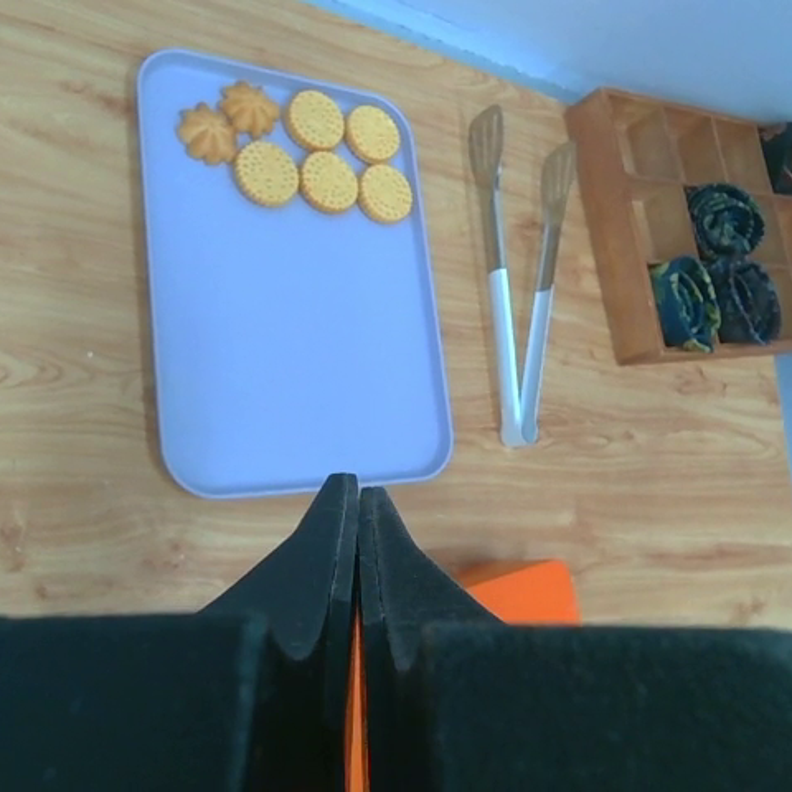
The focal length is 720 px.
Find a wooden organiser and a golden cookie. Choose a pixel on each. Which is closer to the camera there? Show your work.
Wooden organiser: at (657, 147), depth ≈ 71.9 cm
Golden cookie: at (264, 169), depth ≈ 50.3 cm
Compare the depths: 50.3 < 71.9
Closer: golden cookie
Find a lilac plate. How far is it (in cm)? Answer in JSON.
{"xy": [294, 301], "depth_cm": 50.4}
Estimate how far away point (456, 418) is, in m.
0.562
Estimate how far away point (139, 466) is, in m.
0.432
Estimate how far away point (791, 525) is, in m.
0.766
